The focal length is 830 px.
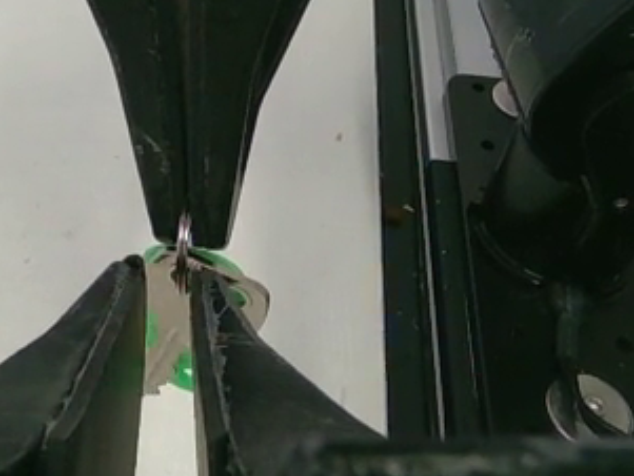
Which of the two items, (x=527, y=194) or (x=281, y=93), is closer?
(x=527, y=194)

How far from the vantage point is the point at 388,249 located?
14.18 inches

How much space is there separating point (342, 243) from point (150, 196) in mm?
222

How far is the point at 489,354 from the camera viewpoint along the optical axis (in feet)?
1.057

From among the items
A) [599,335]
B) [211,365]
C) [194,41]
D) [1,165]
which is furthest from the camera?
[1,165]

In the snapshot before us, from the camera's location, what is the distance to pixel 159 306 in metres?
0.147

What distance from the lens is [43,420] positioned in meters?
0.079

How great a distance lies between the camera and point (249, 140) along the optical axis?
0.444 ft

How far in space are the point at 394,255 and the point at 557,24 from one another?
0.425 feet

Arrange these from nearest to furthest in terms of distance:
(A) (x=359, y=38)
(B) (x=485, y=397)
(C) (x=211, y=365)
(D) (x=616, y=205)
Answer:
(C) (x=211, y=365)
(D) (x=616, y=205)
(B) (x=485, y=397)
(A) (x=359, y=38)

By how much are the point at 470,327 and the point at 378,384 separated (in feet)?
0.146

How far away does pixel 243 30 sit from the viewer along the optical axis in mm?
117

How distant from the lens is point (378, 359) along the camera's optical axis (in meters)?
0.326

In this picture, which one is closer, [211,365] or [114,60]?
[211,365]

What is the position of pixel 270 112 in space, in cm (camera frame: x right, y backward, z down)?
(-2.3, -40.1, -6.1)

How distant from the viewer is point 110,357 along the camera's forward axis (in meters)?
0.104

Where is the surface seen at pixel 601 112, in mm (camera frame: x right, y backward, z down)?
(83, -256, -37)

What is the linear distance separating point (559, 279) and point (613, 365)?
37mm

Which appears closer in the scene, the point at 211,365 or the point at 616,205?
the point at 211,365

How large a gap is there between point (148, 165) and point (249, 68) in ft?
0.083

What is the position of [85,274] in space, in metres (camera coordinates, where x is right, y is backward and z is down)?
(-0.094, -0.327, 0.015)

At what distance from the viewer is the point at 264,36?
11.8 centimetres

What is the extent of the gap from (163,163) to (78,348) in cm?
4.2
